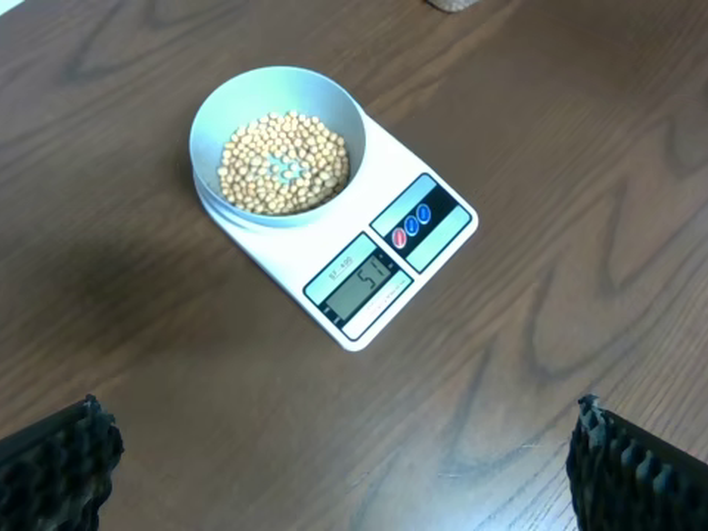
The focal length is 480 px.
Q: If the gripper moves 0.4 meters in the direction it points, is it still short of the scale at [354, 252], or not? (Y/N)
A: N
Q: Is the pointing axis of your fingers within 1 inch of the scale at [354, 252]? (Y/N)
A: N
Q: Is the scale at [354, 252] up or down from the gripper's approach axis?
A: down
